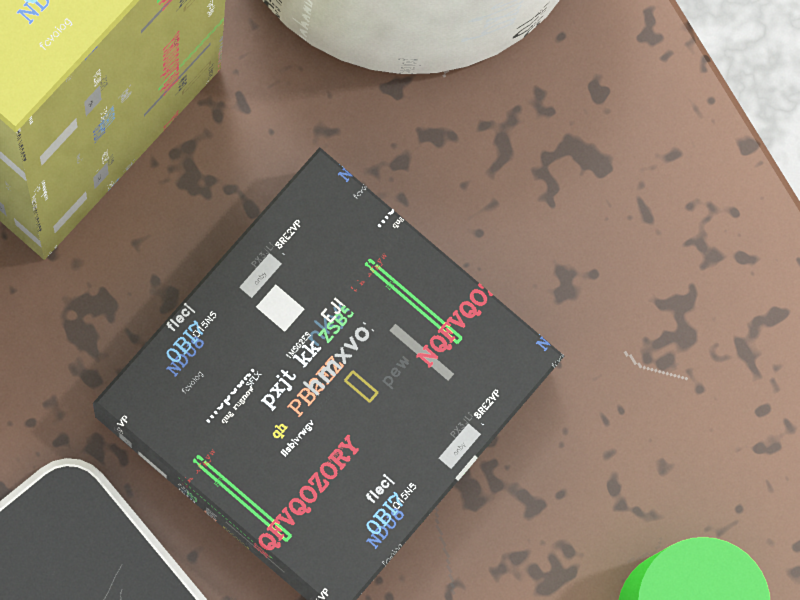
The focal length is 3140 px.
Q: For this image, determine the depth of the box at 326,383.
A: About 721 mm
Q: depth of the point at 587,319
A: About 756 mm
Q: So how far is the box at 326,383 from the point at 217,336?
A: About 27 mm
Q: Let me know whether the point at 277,530 is farther from the camera than 2000 mm. Return a boolean.
A: False
Q: From this vantage point, how far off is the point at 418,309?
A: About 726 mm
